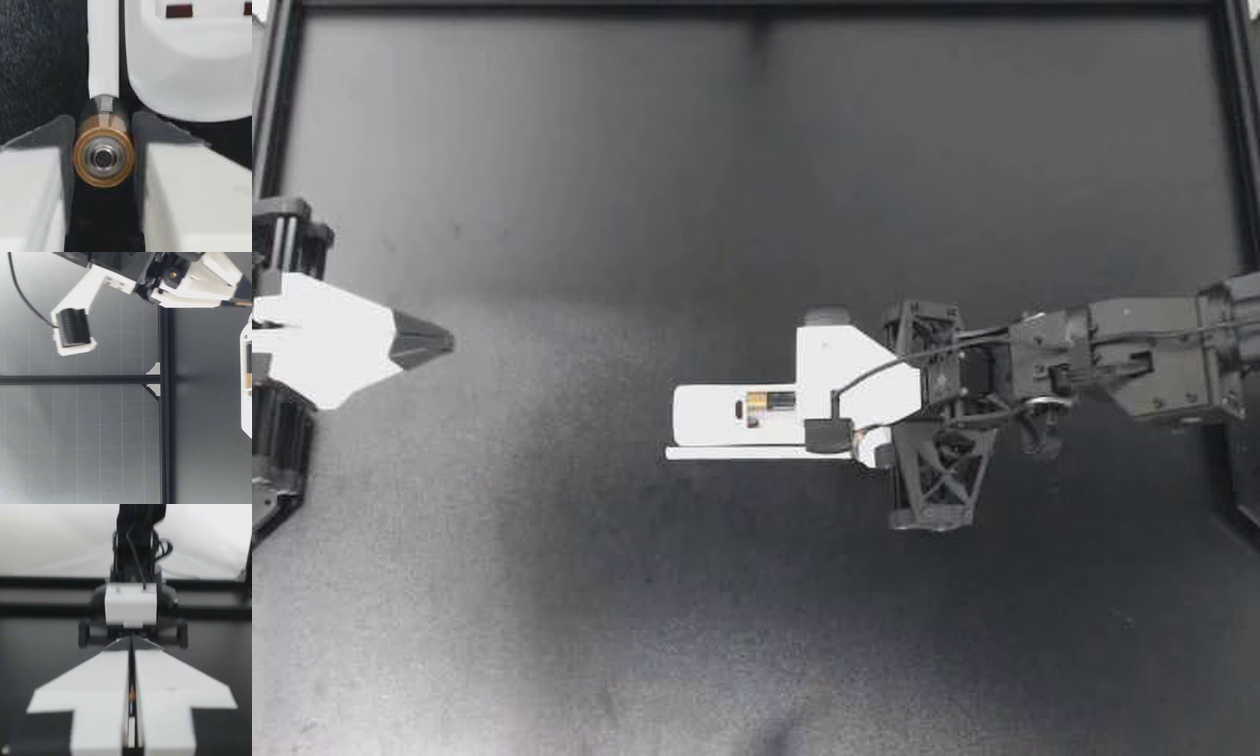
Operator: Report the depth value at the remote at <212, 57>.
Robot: 179 mm.
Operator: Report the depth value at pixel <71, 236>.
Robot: 209 mm.
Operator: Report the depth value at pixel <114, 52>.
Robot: 201 mm.
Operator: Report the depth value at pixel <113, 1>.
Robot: 198 mm.
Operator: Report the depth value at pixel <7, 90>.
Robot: 202 mm.
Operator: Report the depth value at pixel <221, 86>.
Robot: 185 mm.
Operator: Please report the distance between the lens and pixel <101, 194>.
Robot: 208 mm.
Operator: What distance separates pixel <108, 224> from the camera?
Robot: 209 mm.
